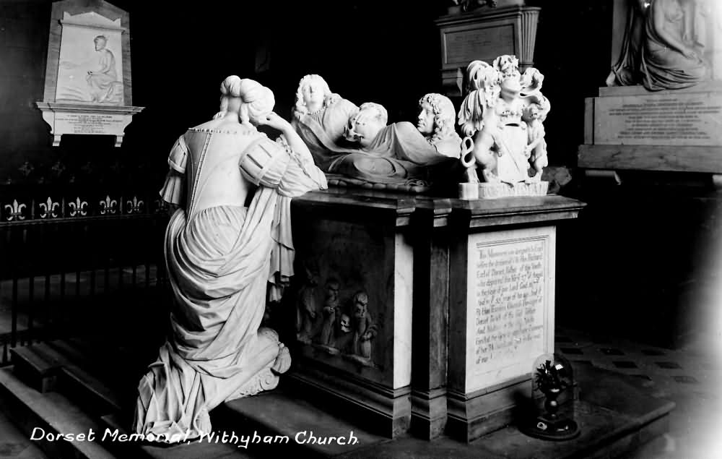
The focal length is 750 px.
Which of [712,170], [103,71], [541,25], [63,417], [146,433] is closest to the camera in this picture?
[146,433]

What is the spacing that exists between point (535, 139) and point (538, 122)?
3.9 inches

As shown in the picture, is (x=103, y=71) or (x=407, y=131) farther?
(x=103, y=71)

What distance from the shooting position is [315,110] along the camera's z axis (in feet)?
17.3

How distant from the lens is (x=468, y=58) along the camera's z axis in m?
7.67

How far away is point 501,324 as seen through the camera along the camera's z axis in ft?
12.3

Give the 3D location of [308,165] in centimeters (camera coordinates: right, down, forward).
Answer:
(-29, -36, 422)

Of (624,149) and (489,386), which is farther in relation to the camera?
(624,149)

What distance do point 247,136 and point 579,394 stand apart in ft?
7.53

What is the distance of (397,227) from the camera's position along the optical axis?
358cm

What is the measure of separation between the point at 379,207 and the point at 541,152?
3.23 ft

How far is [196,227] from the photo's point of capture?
12.7ft

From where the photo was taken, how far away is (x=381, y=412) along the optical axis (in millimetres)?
3580

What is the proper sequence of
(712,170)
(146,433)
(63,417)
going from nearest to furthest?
(146,433) < (63,417) < (712,170)

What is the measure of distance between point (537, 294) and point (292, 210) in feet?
4.57

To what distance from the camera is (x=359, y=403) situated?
3.70 metres

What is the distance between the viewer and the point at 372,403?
12.0ft

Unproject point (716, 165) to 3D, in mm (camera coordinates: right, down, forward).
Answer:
(2783, -497, 5883)

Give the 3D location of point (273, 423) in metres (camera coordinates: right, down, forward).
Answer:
(-0.43, 0.95, 3.67)

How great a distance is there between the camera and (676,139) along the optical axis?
6.11m

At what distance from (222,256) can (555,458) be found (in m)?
1.86

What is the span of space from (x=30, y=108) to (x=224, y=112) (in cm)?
569
